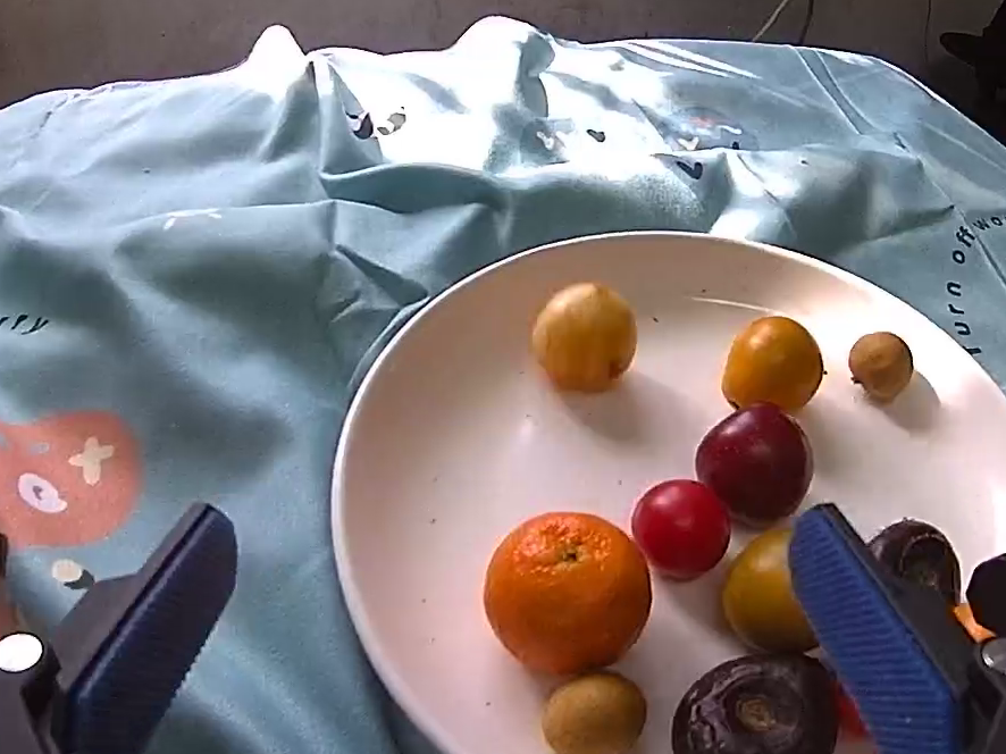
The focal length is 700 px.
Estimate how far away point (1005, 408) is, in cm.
22.7
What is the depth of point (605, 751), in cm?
14.9
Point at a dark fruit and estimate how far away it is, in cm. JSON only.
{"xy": [759, 725], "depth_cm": 14.7}
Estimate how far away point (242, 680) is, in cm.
15.6
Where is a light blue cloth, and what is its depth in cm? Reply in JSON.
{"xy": [141, 294], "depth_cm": 25.1}
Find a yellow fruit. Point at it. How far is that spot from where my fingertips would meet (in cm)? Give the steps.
Where the fingertips would meet: pixel (509, 492), depth ≈ 13.1 cm
Yellow fruit: pixel (581, 335), depth ≈ 25.2 cm
Forward = object depth - fingertip depth = 25.2 - 13.1 = 12.1 cm
Right of the fingertips ≈ 2.6 cm
Down from the fingertips ≈ -2.6 cm
Straight-line distance = √(forward² + right² + down²) = √(12.1² + 2.6² + (-2.6)²) = 12.6 cm
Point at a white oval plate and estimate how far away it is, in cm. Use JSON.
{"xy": [462, 443], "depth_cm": 24.1}
